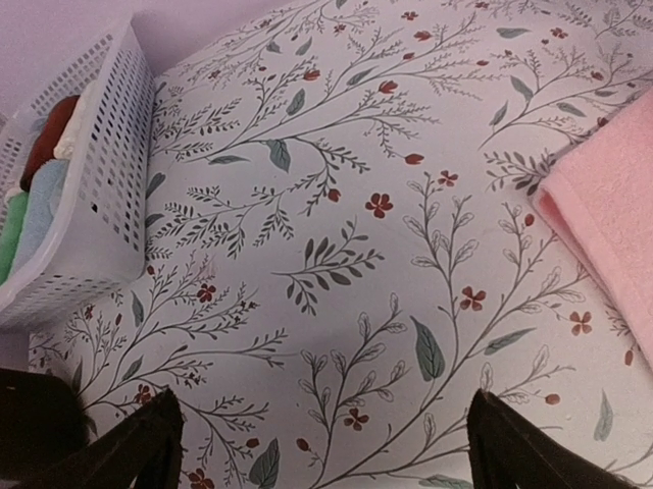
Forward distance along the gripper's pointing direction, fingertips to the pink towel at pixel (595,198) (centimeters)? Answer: Approx. 8.5 centimeters
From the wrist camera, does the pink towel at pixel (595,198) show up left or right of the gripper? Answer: Right
